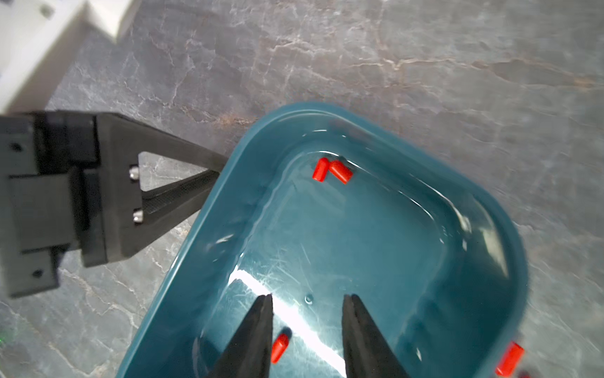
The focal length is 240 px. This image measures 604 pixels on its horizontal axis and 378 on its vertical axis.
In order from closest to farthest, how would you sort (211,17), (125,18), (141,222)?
(125,18) < (141,222) < (211,17)

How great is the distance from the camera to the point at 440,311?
0.525ft

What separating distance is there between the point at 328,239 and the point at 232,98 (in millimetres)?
144

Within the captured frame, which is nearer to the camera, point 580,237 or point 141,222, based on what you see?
point 141,222

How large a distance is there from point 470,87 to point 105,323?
0.378m

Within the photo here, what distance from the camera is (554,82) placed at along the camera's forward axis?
0.533ft

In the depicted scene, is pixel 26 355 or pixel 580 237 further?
pixel 26 355

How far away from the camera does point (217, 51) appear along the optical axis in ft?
0.708

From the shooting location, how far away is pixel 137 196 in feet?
0.395

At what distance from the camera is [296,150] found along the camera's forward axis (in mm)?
193

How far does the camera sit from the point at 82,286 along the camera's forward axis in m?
0.246

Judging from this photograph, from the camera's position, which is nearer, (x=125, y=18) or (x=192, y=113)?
(x=125, y=18)

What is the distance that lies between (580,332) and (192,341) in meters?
0.284

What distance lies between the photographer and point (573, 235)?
16.1cm

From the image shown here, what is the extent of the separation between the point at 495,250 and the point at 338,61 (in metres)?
0.162

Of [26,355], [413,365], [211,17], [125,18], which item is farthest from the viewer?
[26,355]

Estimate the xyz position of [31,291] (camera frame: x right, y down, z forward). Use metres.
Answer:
(-0.104, 0.036, 0.093)

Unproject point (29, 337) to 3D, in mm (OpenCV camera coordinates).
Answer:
(-287, 145, 260)

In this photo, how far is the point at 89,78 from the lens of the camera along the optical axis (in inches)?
9.69

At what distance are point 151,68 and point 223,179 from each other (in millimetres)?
171

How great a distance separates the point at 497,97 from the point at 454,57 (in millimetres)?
41

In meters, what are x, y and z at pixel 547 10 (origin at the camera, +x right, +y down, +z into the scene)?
(0.177, -0.120, 0.163)

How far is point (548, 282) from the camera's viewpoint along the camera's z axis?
0.538ft
